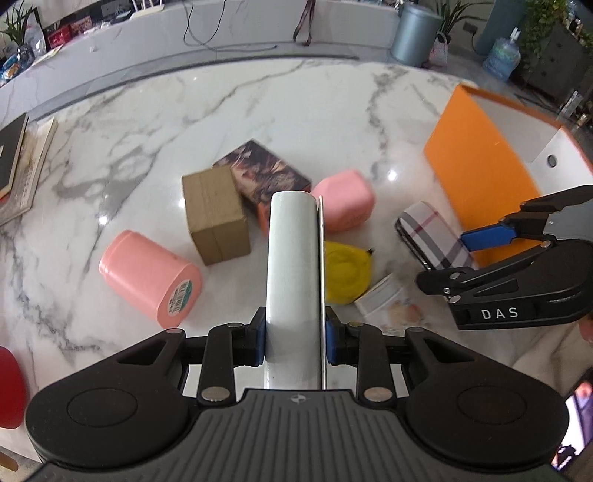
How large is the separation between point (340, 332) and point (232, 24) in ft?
5.475

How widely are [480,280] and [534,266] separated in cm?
3.5

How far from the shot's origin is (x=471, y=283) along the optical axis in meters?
0.135

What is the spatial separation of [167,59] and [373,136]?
149.7cm

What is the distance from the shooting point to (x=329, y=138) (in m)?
0.328

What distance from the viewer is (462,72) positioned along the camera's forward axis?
4.839 ft

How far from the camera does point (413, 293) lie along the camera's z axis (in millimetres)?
243

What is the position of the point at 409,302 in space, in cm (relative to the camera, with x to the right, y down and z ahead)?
(9.0, 4.4, 20.9)

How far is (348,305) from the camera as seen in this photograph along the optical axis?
0.232 meters

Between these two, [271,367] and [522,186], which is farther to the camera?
[522,186]

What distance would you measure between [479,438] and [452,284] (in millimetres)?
129

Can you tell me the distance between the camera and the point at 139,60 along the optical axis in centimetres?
112.7

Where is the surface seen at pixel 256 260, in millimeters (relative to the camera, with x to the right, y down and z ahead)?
(-37, 11, 246)

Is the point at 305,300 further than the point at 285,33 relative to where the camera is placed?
No

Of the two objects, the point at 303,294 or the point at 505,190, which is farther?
the point at 505,190

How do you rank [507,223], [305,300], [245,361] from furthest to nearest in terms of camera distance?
[507,223] > [305,300] > [245,361]

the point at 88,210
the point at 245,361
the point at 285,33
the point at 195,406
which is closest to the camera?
the point at 195,406

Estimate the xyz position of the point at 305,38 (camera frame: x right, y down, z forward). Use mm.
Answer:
(46, -1245, 1305)

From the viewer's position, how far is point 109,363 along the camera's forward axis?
62 millimetres

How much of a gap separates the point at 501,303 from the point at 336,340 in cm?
8.0

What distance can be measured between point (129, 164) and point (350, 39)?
1690 millimetres

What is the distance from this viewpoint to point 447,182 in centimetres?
29.5

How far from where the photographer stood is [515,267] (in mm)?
116
